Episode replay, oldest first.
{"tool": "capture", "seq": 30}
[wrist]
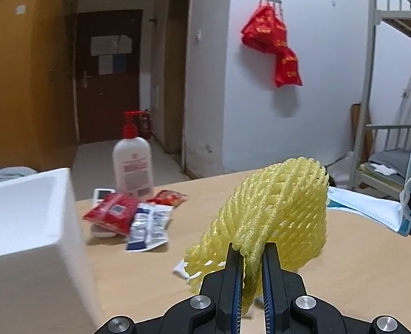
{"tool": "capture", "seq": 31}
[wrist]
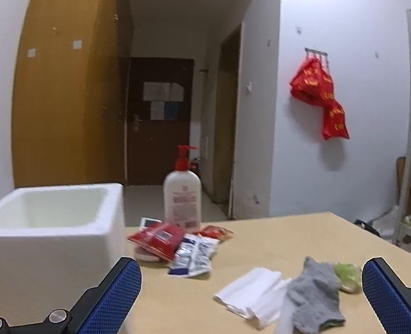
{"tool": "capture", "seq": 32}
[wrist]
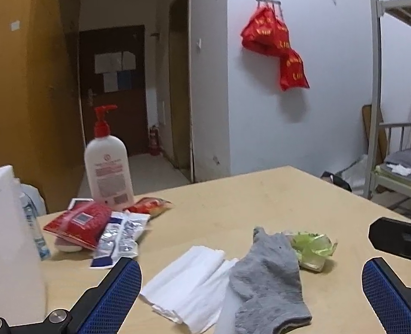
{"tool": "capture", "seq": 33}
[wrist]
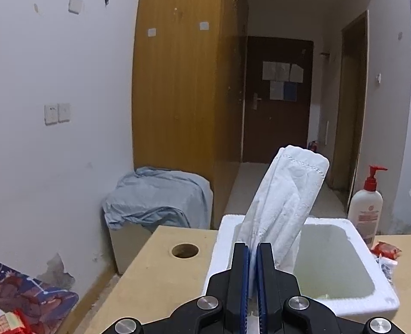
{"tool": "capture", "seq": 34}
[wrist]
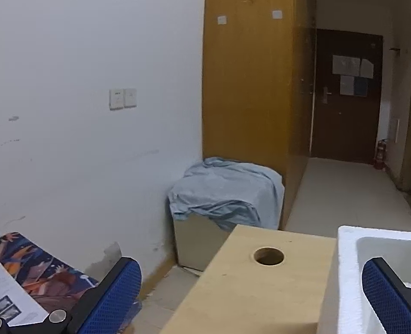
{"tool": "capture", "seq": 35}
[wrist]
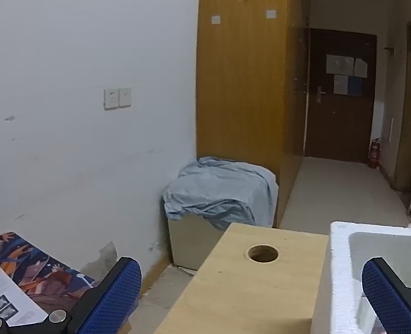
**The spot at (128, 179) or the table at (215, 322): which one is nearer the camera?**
The table at (215, 322).

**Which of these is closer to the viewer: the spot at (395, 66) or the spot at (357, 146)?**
The spot at (395, 66).

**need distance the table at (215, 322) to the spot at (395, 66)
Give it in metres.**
~3.71 m.

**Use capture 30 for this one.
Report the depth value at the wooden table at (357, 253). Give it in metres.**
~0.38 m.

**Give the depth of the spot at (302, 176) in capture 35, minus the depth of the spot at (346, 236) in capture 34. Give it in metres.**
2.87 m.

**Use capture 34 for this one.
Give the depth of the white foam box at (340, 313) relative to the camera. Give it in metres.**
~0.15 m.

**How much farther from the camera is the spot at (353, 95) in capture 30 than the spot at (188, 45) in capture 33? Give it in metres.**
0.59 m.

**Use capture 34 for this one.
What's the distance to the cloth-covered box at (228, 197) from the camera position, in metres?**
~1.35 m.

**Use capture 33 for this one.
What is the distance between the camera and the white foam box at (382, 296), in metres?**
~0.17 m.

